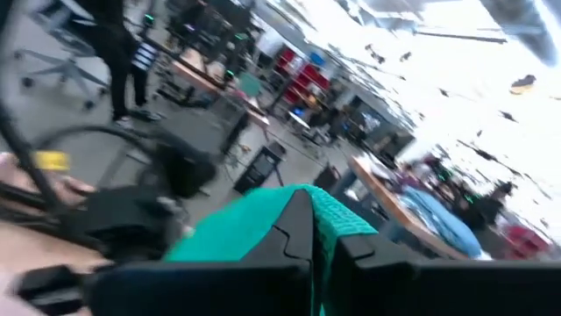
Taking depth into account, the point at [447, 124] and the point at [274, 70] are 10.2 feet apart.
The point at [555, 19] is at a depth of 9.0 feet.
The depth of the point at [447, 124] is 15.3 feet.
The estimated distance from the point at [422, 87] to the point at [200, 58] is 13.7 feet.
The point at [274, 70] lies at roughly 17.2 feet from the camera.
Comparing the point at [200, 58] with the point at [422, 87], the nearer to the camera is the point at [200, 58].
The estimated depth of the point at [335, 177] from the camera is 13.2 feet.
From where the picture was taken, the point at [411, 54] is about 16.4 feet away.
